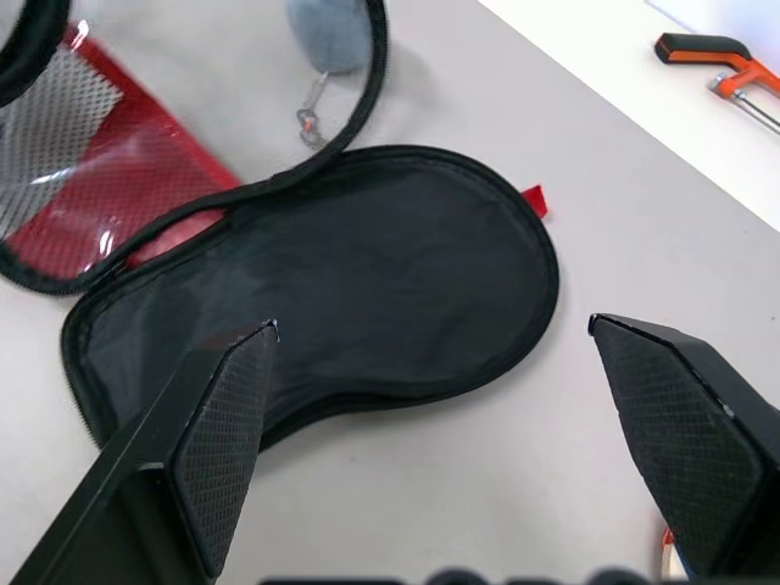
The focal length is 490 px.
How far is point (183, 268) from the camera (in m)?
0.247
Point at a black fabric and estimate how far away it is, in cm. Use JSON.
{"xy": [405, 268], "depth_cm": 26.8}
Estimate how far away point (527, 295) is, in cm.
26.6
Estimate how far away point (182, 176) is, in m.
0.273
